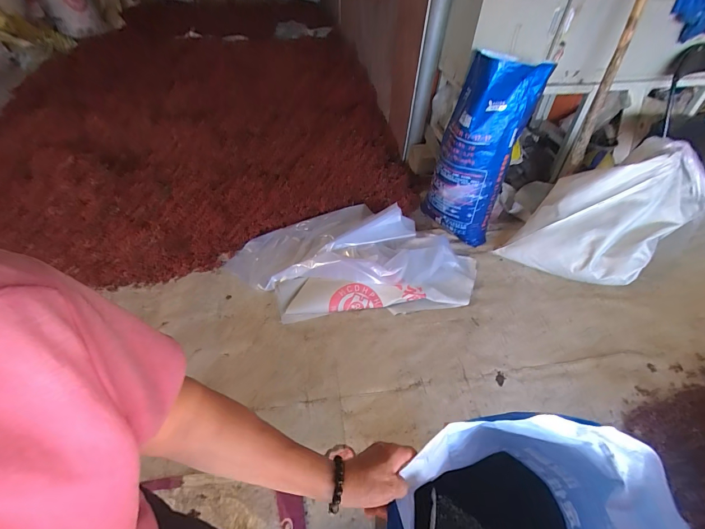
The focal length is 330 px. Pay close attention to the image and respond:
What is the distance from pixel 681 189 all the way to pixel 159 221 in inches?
94.84

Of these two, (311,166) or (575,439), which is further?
(311,166)

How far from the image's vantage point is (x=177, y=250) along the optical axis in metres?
1.655

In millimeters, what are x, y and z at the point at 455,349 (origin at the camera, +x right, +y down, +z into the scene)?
(432, 357, 1392)

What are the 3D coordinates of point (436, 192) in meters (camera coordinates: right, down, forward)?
(0.423, -0.361, 1.671)

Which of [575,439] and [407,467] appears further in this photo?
[575,439]

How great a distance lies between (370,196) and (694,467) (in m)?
1.662

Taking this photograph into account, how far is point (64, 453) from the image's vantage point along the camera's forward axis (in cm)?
18.2

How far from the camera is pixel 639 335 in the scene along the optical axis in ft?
4.613

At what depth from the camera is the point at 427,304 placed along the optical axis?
1491 millimetres

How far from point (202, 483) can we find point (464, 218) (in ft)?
4.981

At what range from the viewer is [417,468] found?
1.481 ft

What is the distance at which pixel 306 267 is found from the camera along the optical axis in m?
1.548

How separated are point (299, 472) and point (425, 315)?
1.171 m

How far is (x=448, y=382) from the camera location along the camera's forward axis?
4.294ft

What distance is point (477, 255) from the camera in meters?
1.723

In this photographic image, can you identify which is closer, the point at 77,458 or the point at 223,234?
the point at 77,458

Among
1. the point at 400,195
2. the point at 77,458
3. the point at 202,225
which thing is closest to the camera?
the point at 77,458

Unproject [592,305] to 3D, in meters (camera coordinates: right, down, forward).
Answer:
(1.087, 0.184, 1.513)

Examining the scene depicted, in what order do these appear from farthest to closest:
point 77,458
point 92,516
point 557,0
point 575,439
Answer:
point 557,0 → point 575,439 → point 92,516 → point 77,458

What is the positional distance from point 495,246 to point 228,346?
1376mm

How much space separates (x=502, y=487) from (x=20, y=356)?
972 mm

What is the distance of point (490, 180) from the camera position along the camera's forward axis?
1.520 m
